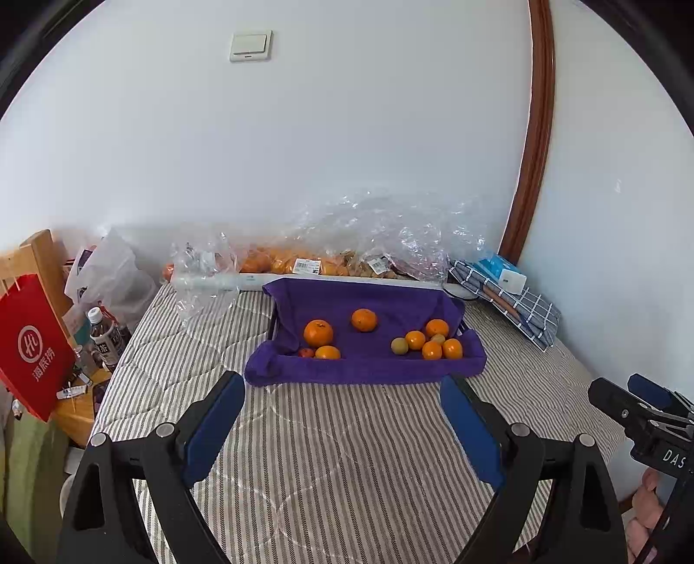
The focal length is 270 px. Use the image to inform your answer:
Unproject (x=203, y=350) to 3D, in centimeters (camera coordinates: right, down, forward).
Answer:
(-20.9, 7.6, 35.5)

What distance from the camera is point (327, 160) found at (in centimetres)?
54.7

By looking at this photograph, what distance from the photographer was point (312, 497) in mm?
208

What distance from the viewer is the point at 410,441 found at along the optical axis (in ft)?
0.905

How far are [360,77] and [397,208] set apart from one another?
0.338 meters

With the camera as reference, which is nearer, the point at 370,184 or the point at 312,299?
the point at 312,299

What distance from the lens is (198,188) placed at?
51.7cm

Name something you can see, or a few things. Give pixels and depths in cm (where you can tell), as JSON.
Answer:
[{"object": "greenish fruit", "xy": [399, 346], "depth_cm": 39.0}, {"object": "purple towel", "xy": [391, 367], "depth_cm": 33.8}, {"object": "red paper bag", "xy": [31, 352]}, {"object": "small red fruit", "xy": [306, 352], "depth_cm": 35.6}]

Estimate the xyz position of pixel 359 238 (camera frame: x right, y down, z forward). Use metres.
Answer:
(0.039, -0.141, 0.605)

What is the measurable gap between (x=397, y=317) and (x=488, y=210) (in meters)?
0.501

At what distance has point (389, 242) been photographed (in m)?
0.594

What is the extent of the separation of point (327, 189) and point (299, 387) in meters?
0.448

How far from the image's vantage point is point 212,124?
0.446 meters

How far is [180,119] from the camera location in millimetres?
416

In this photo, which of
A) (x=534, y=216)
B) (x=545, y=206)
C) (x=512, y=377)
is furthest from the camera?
(x=534, y=216)

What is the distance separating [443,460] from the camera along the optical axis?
25.3 centimetres

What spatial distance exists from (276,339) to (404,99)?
59.5cm

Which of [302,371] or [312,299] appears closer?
[302,371]
